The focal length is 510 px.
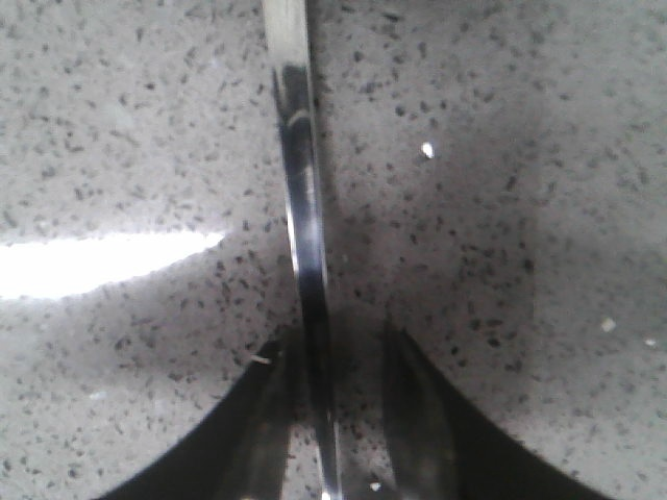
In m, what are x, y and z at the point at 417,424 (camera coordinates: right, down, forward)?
(0.014, 0.030, 0.083)

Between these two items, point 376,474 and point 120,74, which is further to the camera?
point 376,474

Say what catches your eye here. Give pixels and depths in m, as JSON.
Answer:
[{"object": "slim shiny metal handle", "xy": [297, 157], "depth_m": 0.113}]

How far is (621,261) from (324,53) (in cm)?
8.7

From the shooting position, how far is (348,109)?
11.4 centimetres

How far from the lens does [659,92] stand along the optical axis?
119 millimetres

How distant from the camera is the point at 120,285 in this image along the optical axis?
11.8 cm

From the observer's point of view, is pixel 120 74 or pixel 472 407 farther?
pixel 120 74

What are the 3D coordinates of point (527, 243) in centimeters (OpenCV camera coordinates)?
(4.8, 0.1, 12.4)

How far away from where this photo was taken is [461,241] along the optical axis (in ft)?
0.402

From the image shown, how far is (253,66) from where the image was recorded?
0.111 metres

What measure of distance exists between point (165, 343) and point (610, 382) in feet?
0.371

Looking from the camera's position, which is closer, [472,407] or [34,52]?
[472,407]

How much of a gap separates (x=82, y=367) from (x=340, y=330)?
0.061m

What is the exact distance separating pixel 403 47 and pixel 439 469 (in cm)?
8.4

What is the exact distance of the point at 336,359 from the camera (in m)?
0.127

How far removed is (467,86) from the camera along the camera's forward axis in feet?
0.377

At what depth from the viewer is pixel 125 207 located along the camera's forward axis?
11.5cm
